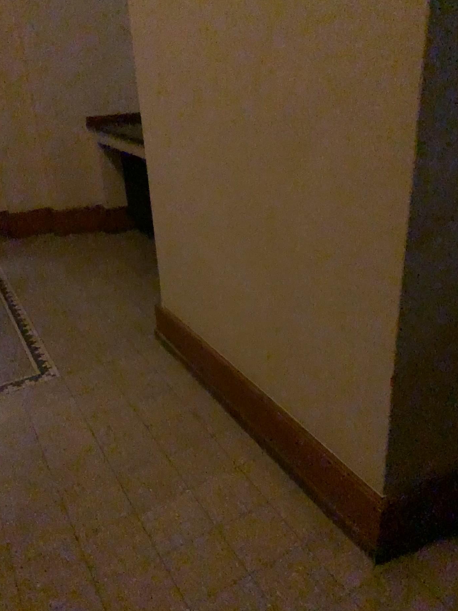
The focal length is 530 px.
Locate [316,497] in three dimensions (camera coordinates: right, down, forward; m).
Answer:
(0.29, 0.64, 1.78)

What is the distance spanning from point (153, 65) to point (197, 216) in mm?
645

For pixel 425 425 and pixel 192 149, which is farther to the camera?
pixel 192 149

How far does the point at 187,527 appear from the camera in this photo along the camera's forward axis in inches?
68.0

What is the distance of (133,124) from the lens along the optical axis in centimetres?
415

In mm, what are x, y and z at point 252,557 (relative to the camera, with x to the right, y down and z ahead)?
(70, 764, 1616)

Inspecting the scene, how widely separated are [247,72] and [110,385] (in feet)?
5.03

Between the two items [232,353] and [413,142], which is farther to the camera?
[232,353]

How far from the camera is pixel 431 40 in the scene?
3.42 ft

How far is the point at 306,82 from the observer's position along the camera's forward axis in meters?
1.36

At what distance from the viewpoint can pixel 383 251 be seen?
128cm

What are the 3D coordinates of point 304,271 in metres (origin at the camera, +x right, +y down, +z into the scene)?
(0.23, -0.10, 1.59)

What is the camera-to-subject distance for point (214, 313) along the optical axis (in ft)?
7.32

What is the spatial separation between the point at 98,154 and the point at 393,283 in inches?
149

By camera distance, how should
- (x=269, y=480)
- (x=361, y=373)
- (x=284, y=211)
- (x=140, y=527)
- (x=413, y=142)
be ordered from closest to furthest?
(x=413, y=142), (x=361, y=373), (x=284, y=211), (x=140, y=527), (x=269, y=480)

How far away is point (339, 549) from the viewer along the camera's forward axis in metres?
1.62

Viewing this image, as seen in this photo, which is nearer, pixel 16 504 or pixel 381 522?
pixel 381 522

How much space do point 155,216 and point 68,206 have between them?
243 cm

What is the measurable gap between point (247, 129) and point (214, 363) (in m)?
1.04

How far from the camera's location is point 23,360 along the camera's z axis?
8.96 ft

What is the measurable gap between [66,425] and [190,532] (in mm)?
803

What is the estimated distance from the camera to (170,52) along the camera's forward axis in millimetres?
2013

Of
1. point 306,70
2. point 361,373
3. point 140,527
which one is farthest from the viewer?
point 140,527
